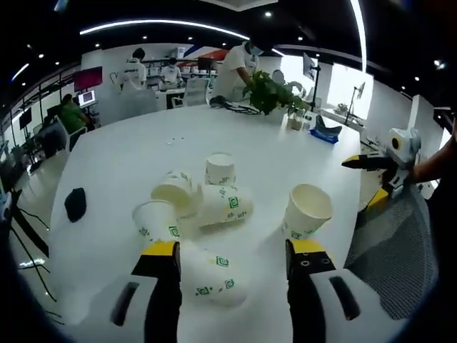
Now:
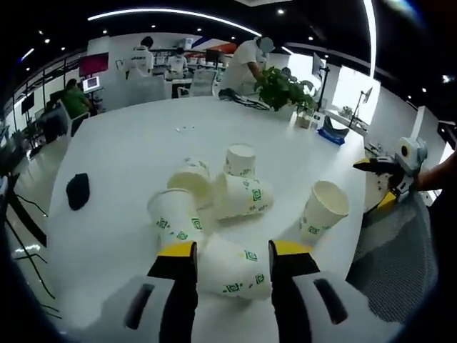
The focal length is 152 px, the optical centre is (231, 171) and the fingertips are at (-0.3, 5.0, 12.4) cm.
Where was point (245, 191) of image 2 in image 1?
[222, 199]
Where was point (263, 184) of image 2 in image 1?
[241, 191]
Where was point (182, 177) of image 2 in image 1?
[163, 189]
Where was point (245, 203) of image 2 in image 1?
[223, 211]
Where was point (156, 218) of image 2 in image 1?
[138, 227]
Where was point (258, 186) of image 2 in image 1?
[236, 194]
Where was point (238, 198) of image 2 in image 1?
[215, 206]
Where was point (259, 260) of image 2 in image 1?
[230, 265]
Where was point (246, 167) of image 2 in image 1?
[225, 175]
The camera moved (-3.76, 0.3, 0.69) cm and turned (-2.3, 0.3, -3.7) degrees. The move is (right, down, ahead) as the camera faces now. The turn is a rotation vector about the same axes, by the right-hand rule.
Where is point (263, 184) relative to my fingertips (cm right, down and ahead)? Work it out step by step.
Same point in image 1: (241, 191)
Lens distortion: small
With the camera's turn undone = (241, 191) rotated by (2.3, -0.3, 3.7) degrees = (239, 185)
Disparity in x = 239 - 263 = -24 px
Pixels from centre = 239 - 231 = 8 px
Depth = (focal length × move right - pixels from centre × move ahead) / disparity = (152 × (-3.76) - 8 × 0.69) / (-24) = (-571.52 - 5.52) / (-24) = -577.04 / (-24) = 24.0 cm
Right of the camera = (x - centre x) × depth / focal length = (263 - 231) × 24.0 / 152 = 5.1 cm
Down from the camera = (y - centre y) × depth / focal length = (184 - 171) × 24.0 / 152 = 2.1 cm
Offset = (right, down, depth) - fingertips = (5.1, 2.1, 24.0) - (-0.3, 5.0, 12.4) = (5.4, -2.9, 11.6) cm
Between the fingers? no
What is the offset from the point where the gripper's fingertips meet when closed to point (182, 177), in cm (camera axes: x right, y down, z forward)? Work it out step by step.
Same point in image 1: (163, 189)
Lens distortion: too large to triangulate
Estimated depth ≈ 21.0 cm
Right of the camera ≈ -7.1 cm
Down from the camera ≈ 0.9 cm
Offset = (right, down, depth) - fingertips = (-7.1, 0.9, 21.0) - (-0.3, 5.0, 12.4) = (-6.8, -4.1, 8.6) cm
Between the fingers? no
